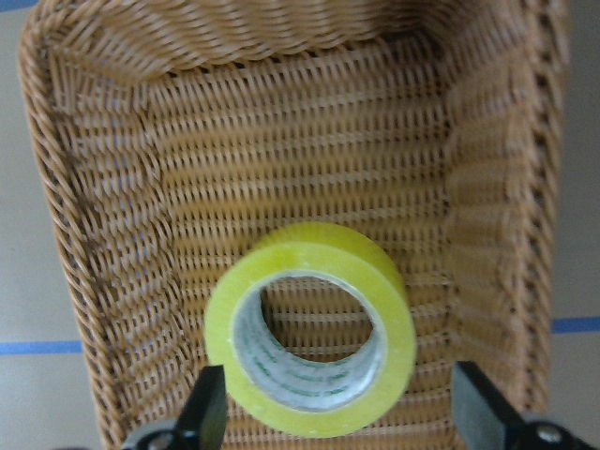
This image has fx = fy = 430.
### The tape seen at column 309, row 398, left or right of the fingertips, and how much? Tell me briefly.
Roughly 0.8 centimetres to the left for the tape.

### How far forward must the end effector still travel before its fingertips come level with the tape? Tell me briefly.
8.1 centimetres or so.

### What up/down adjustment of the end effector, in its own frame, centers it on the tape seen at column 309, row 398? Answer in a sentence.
The gripper should go 4.9 centimetres down.

